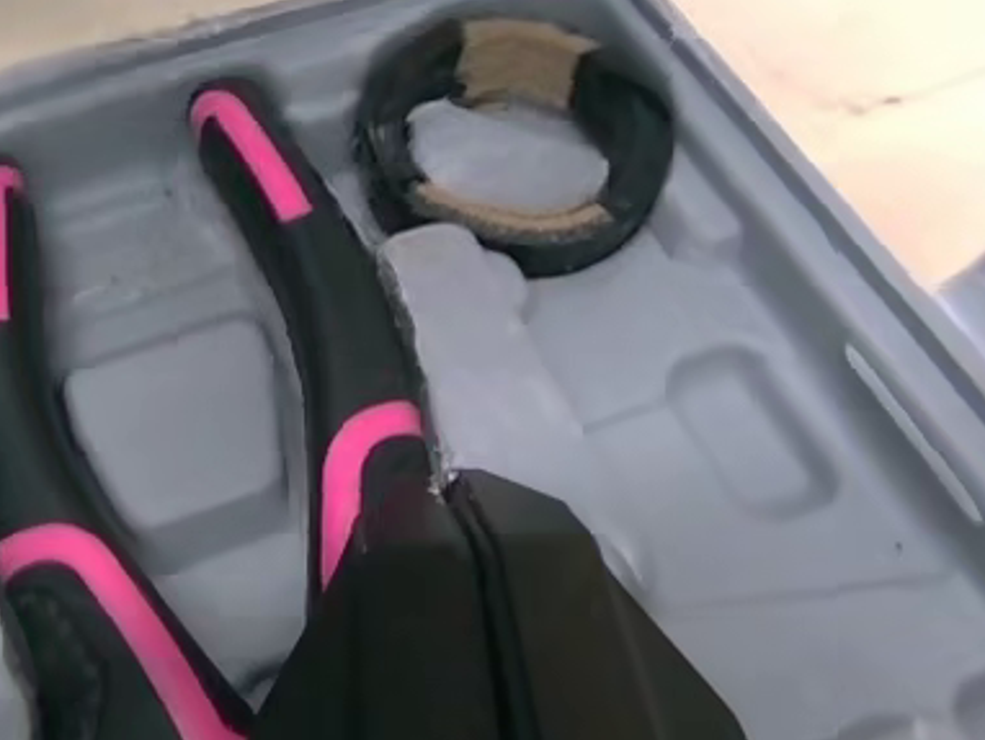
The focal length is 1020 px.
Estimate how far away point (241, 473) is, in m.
0.13
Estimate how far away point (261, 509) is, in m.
0.13
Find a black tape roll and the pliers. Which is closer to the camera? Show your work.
Black tape roll: pixel (473, 63), depth ≈ 15.5 cm
Pliers: pixel (140, 720), depth ≈ 10.4 cm
Depths: 10.4 < 15.5
Answer: pliers
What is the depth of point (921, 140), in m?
0.16
